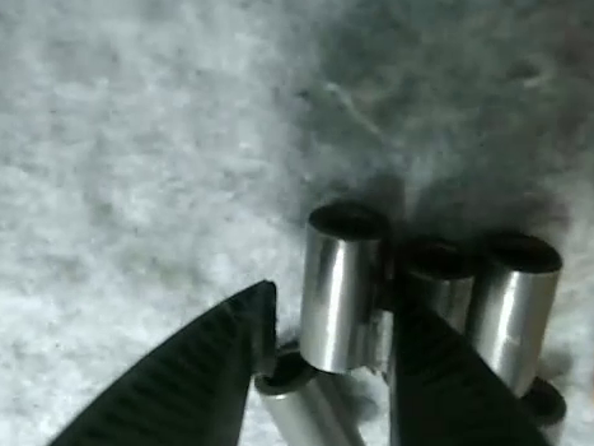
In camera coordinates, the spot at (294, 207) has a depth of 130 millimeters.
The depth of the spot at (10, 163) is 126 millimeters.
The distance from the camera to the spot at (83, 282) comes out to 140 millimeters.
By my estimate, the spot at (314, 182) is 128 millimeters from the camera.
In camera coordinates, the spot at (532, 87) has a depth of 118 millimeters.
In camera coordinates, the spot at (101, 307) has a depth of 144 millimeters.
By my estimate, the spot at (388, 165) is 126 millimeters from the camera.
